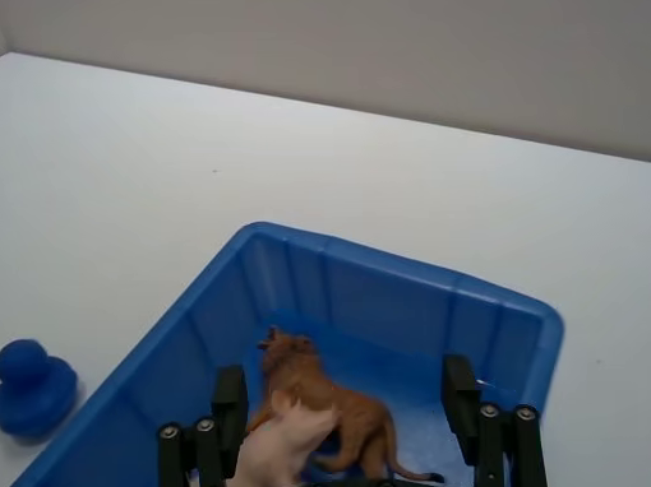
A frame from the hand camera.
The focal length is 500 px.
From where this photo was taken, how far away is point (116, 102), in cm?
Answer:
55.9 cm
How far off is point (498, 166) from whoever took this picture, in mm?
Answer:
423 mm
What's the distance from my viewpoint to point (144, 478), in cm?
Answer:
25.2 cm
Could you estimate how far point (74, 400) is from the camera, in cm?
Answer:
30.8 cm
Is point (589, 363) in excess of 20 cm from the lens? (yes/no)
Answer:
Yes
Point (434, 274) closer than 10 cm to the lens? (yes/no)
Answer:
No
